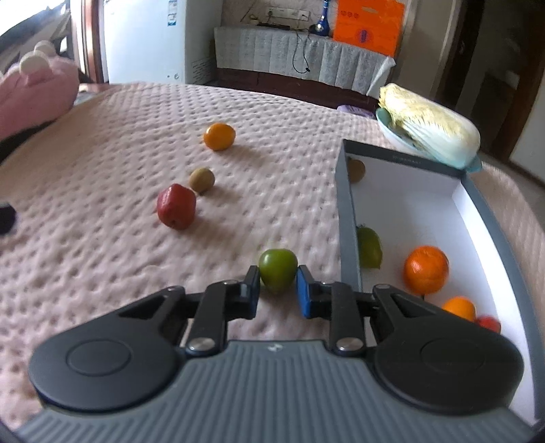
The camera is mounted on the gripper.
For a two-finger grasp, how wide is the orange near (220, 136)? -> 3.5cm
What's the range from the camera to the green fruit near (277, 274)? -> Estimated at 14.3cm.
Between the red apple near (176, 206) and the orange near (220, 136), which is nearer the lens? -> I'd say the red apple.
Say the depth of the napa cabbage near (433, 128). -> It's roughly 31.3cm from the lens.
